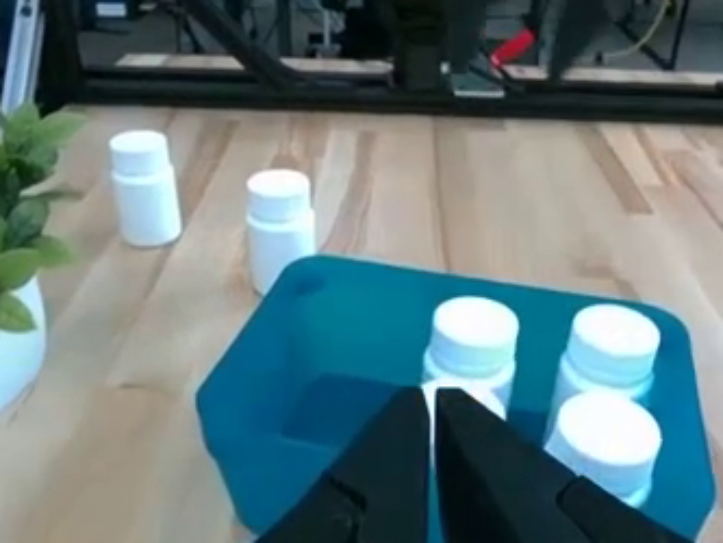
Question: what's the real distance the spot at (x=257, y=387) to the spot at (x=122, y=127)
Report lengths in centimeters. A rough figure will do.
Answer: About 46 centimeters.

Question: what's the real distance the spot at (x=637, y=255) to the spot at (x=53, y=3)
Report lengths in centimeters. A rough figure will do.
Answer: About 57 centimeters.

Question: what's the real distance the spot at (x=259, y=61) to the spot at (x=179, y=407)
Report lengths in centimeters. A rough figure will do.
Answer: About 45 centimeters.

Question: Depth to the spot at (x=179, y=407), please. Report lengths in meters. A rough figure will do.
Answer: About 0.36 meters.

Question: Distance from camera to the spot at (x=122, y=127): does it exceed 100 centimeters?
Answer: No.

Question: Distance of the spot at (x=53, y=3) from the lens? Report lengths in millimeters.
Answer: About 680 millimeters.

